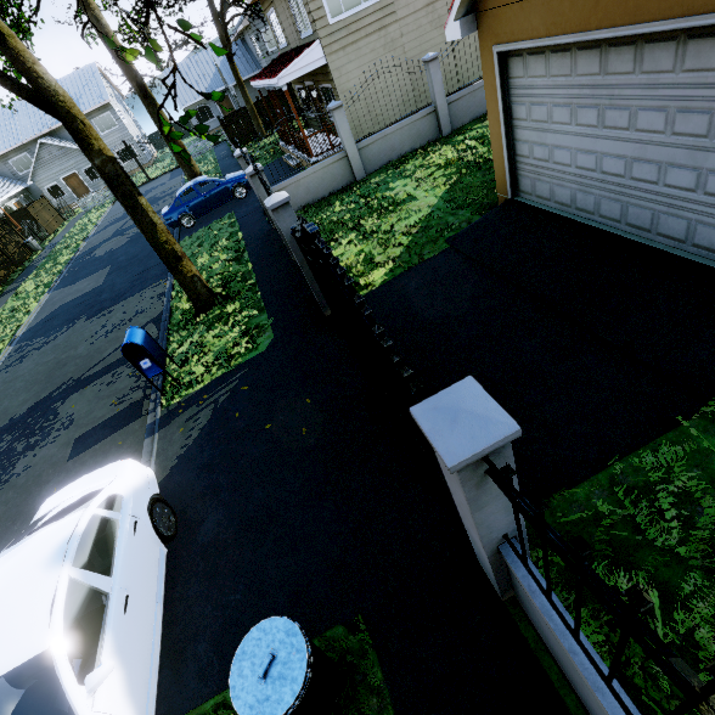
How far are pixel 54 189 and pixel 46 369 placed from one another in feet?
123

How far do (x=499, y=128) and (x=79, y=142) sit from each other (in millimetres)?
8380

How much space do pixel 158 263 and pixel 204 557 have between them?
549 inches

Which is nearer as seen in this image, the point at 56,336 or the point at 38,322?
the point at 56,336

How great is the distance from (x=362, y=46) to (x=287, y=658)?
18.0 meters

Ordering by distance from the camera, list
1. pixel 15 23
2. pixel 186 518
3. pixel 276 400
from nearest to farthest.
pixel 186 518, pixel 276 400, pixel 15 23

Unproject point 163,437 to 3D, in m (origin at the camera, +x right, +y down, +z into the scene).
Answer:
(-3.68, 1.53, 7.38)

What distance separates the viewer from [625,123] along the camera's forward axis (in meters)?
5.08

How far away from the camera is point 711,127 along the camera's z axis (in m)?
4.21

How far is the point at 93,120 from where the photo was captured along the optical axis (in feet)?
128

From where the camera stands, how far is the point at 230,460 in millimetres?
6180

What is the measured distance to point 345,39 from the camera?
560 inches

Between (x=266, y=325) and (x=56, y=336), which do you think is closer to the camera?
(x=266, y=325)

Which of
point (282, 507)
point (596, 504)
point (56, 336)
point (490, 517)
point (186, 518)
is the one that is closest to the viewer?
point (490, 517)

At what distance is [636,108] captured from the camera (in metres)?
4.86

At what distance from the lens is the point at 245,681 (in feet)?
9.59

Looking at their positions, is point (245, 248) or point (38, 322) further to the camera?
point (38, 322)

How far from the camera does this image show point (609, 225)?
6099 mm

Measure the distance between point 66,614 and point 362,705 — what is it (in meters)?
3.29

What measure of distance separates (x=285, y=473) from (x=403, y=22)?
16822mm

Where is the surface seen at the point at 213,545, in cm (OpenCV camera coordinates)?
(-192, 252, 517)

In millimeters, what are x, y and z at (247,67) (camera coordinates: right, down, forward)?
(-9654, -25445, 34699)

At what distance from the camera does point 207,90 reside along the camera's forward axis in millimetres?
40789
